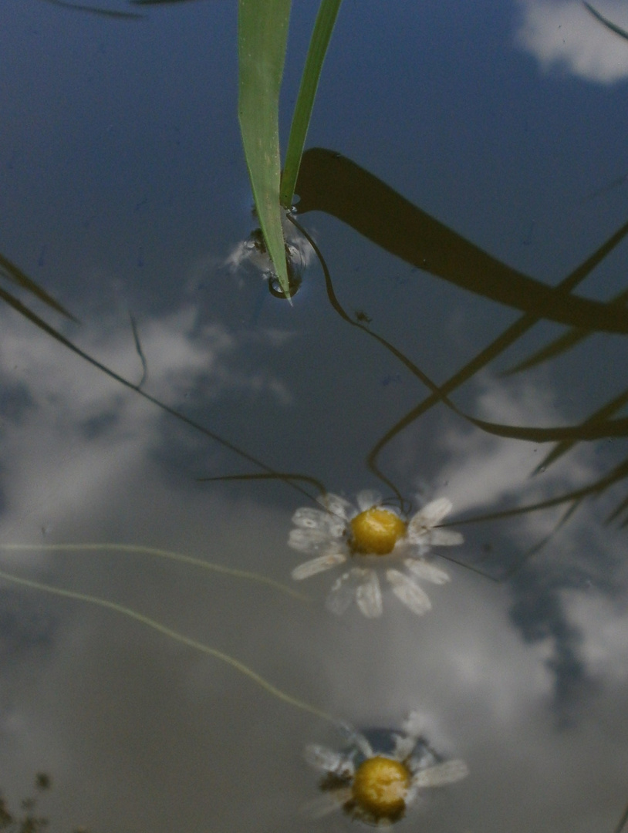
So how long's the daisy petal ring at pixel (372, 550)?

1.0 inches.

